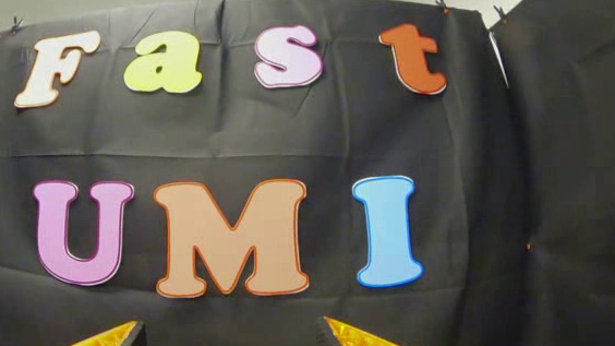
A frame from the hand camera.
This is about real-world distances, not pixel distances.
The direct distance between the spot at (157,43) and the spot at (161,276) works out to 80.2 cm.
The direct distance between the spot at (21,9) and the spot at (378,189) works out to 278.8 cm.
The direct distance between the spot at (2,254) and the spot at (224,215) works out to 64.8 cm.
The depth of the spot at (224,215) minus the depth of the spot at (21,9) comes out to -93.8 cm.
